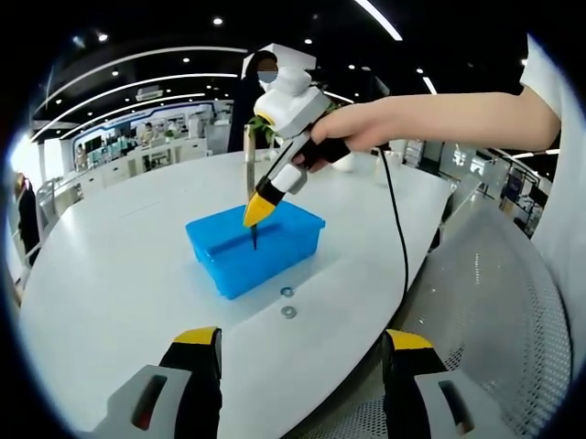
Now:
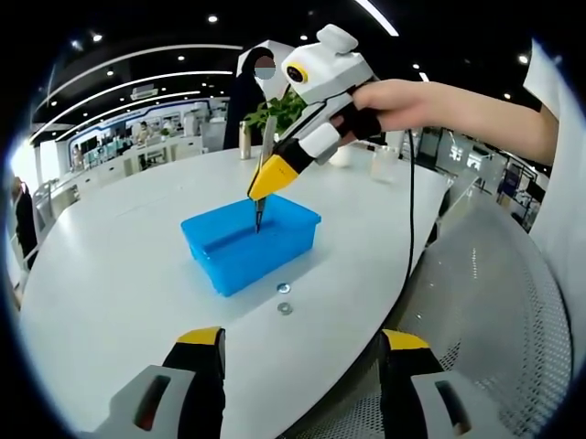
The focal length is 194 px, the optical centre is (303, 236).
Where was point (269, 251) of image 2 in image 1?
[274, 254]
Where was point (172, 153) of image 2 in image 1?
[176, 154]
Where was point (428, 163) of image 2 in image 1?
[432, 168]
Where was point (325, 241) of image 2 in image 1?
[330, 246]
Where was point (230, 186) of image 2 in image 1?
[233, 189]
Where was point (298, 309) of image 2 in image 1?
[302, 313]
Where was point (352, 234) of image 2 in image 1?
[356, 239]
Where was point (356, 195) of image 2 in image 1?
[360, 200]
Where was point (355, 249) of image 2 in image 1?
[359, 254]
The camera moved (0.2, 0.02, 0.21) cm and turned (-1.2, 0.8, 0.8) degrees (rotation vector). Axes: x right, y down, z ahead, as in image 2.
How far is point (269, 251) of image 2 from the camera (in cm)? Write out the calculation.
In image 1: (274, 254)
Lens distortion: small
With the camera's turn undone = (274, 254) rotated by (1.2, -0.8, -0.8) degrees = (272, 250)
Parallax in x = 272 − 269 = 3 px, too small to triangulate
Depth by eye ≈ 22.8 cm
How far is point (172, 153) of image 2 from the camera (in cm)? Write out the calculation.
In image 1: (176, 154)
Lens distortion: too large to triangulate
Depth by eye ≈ 202.9 cm
